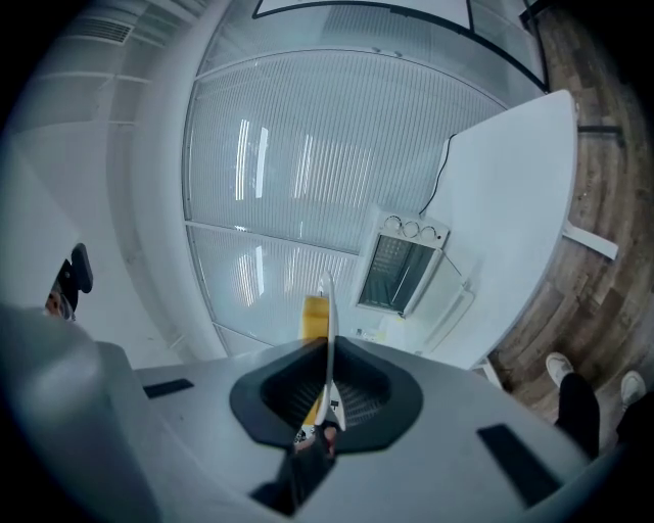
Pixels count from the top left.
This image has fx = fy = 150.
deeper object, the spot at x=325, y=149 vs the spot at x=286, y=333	spot at x=286, y=333
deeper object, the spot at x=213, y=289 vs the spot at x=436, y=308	spot at x=213, y=289
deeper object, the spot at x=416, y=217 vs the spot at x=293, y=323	spot at x=293, y=323
